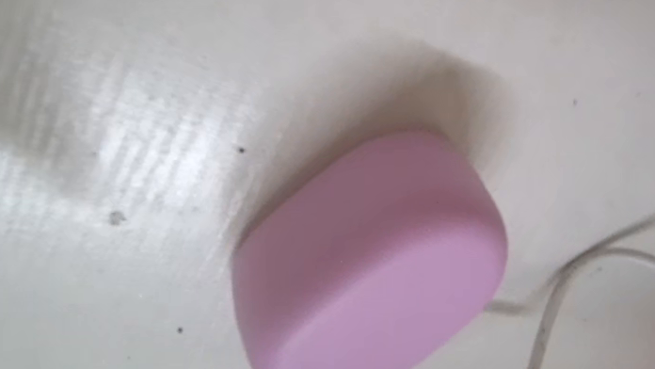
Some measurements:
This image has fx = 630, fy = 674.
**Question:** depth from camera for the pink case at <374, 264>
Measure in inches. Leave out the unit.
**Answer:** 4.6

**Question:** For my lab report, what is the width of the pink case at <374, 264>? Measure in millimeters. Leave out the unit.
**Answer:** 55

